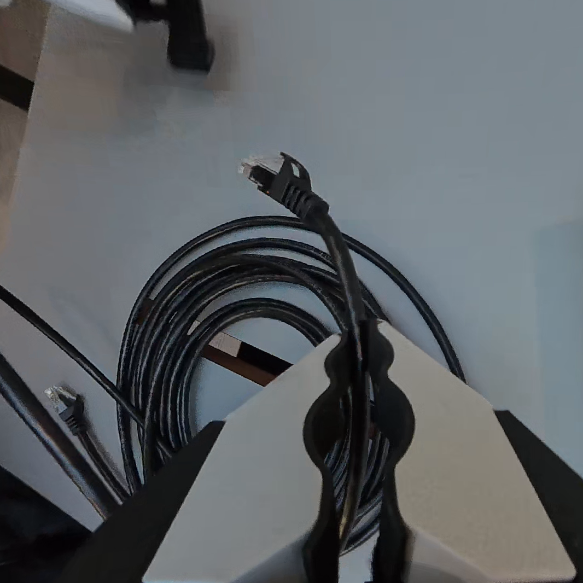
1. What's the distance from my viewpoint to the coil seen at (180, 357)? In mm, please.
293 mm.
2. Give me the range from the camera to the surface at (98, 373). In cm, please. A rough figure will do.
Roughly 30 cm.
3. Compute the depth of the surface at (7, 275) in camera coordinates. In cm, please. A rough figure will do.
It's roughly 40 cm from the lens.
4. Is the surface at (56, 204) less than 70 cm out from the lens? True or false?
True
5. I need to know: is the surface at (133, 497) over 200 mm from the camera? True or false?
False
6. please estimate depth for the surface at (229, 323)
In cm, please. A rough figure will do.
The surface at (229, 323) sits about 28 cm away.
